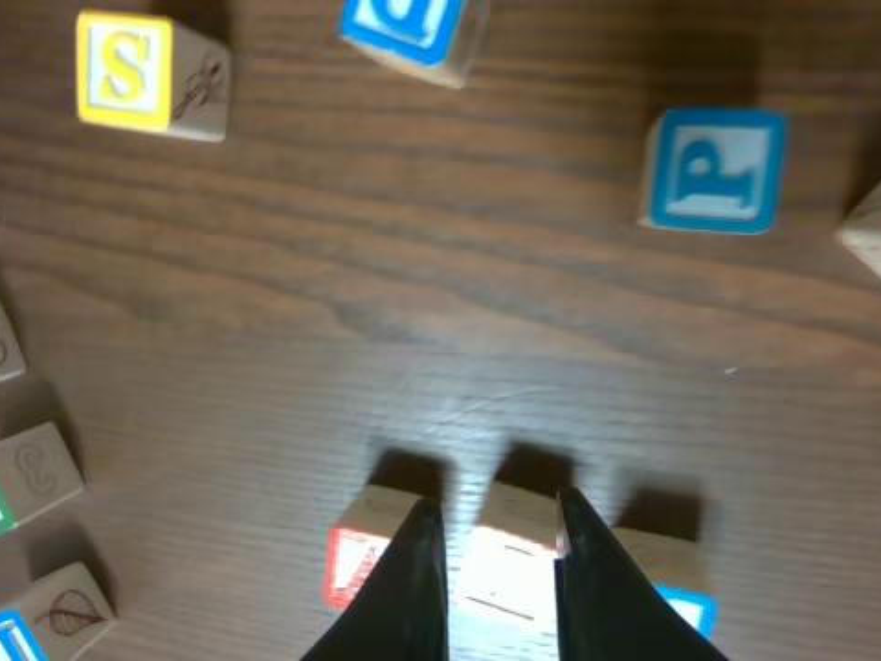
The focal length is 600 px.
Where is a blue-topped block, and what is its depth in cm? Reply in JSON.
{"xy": [716, 147], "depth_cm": 14.7}
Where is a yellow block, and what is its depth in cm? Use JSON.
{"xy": [125, 39], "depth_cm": 16.5}
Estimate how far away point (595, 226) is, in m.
0.184
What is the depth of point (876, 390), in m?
0.180
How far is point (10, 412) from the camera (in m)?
0.233
